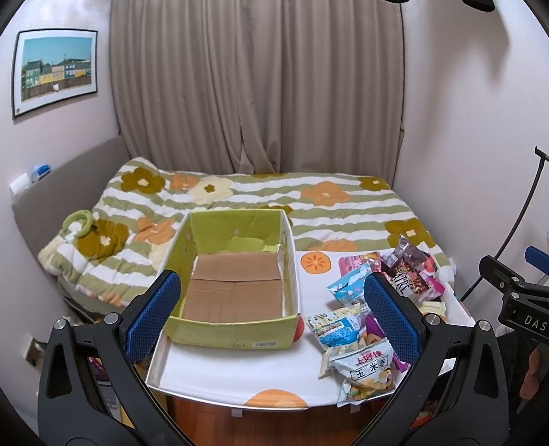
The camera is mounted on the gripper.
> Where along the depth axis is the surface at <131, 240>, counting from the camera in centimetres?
85.0 cm
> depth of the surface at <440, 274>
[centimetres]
43.3 cm
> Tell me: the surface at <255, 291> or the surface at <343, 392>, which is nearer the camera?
the surface at <343, 392>
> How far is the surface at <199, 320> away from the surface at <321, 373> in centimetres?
26.3 cm
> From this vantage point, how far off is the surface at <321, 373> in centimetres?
31.6 cm
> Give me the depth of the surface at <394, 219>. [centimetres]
101.1 cm
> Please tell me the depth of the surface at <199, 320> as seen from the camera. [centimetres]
40.3 cm
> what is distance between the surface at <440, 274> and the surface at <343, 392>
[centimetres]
38.8 cm
